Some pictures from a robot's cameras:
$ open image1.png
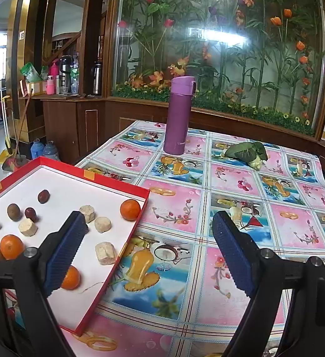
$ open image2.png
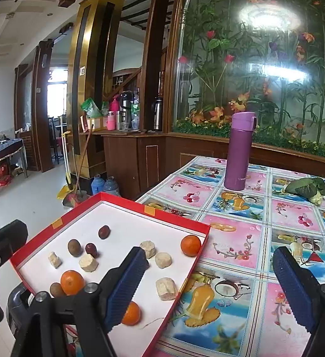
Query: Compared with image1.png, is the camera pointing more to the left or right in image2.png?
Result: Left
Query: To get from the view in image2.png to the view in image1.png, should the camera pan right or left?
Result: Right
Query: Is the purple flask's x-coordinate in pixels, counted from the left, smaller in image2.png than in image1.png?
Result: No
